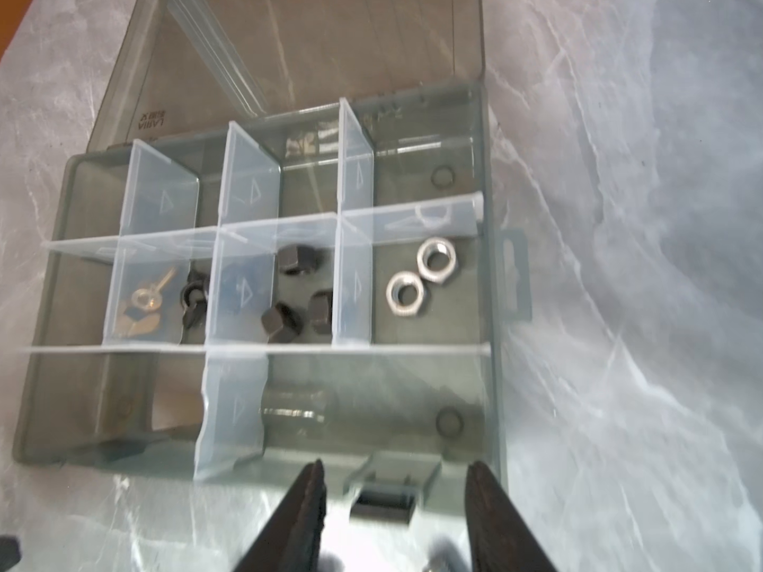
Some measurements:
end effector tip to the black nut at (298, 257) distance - 152 mm
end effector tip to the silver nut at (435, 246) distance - 140 mm
